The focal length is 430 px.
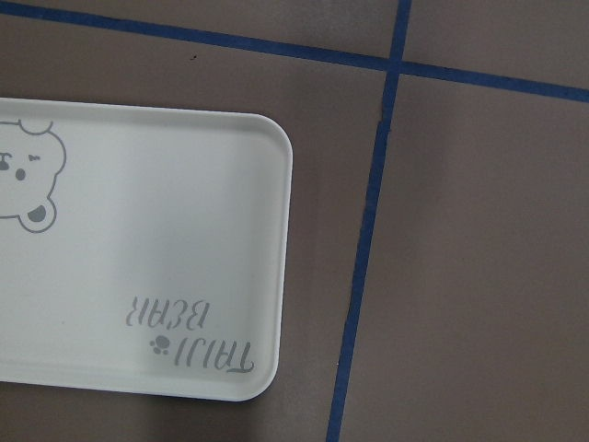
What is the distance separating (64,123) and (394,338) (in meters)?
0.317

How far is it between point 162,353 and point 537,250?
1.023 ft

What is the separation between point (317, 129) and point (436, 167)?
3.95 inches

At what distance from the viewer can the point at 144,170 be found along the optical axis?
0.343 meters

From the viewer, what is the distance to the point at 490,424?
0.342 meters

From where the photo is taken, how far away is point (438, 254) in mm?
341

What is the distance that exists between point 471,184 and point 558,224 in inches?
2.99

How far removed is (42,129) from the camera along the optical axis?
0.343 metres

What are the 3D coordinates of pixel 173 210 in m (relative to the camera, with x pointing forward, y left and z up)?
(0.343, 0.098, 0.007)

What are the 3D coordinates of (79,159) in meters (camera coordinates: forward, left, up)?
(0.343, 0.174, 0.048)

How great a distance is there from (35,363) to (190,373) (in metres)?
0.127

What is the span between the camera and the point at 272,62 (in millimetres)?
342

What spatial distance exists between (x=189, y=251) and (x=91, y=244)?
7.9cm

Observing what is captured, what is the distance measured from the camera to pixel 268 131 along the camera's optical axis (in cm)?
33.7

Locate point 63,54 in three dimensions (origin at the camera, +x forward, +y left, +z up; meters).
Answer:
(0.344, 0.189, 0.134)

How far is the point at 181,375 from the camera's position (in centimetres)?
34.3

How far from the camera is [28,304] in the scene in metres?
0.344

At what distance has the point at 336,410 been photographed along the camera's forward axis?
0.343m
